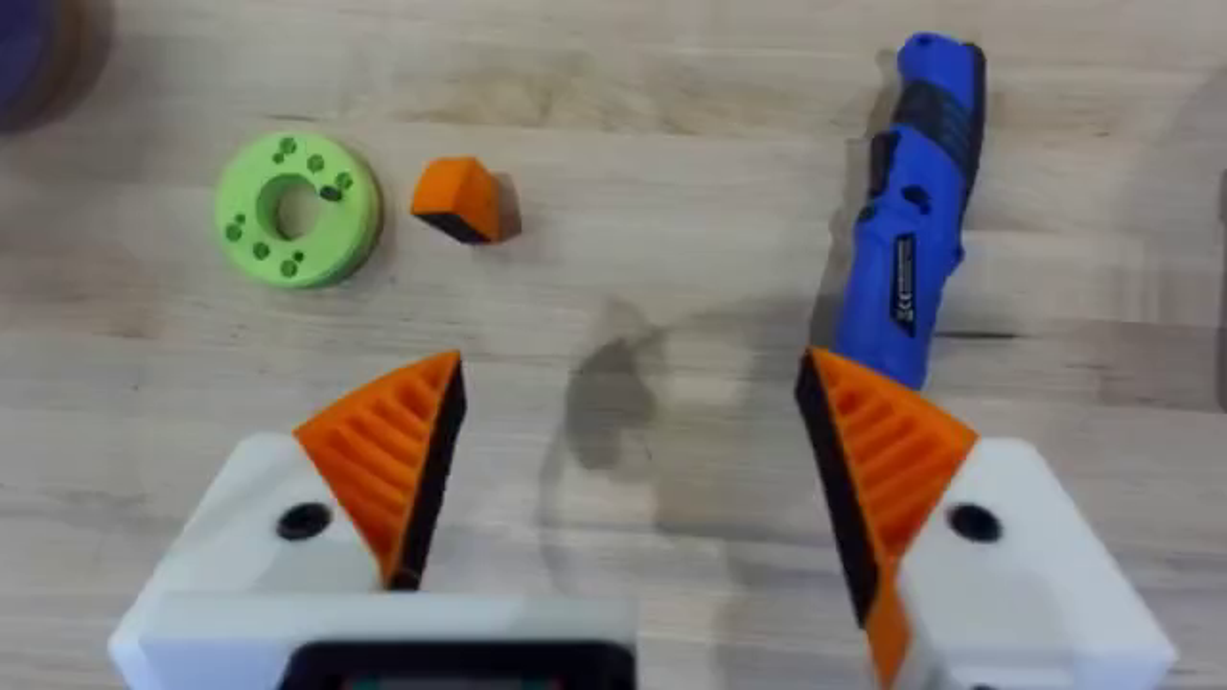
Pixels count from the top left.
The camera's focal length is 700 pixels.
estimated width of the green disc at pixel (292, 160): 9 cm.
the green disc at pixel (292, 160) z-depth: 39 cm.
